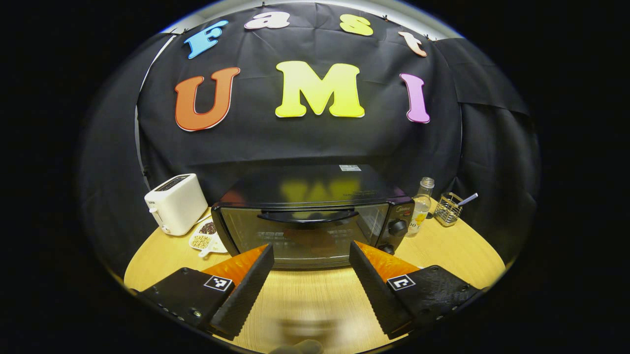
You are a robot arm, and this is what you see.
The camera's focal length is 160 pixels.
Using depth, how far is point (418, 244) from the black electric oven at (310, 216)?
364 millimeters
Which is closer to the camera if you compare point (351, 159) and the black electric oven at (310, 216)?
The black electric oven at (310, 216)
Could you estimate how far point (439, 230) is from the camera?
377 millimeters
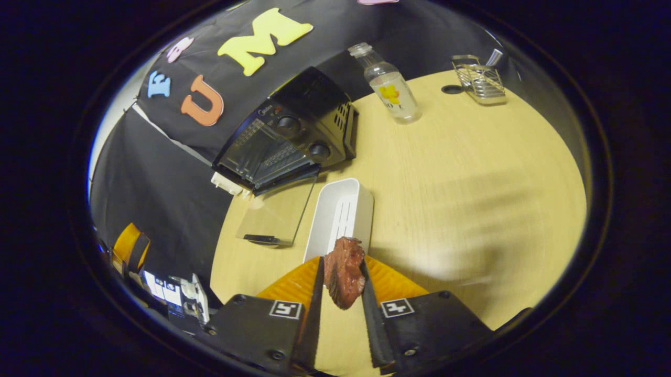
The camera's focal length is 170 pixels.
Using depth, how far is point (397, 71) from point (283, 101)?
176 millimeters
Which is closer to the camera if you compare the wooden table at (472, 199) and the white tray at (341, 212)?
The wooden table
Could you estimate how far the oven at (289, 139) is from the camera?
244 millimeters
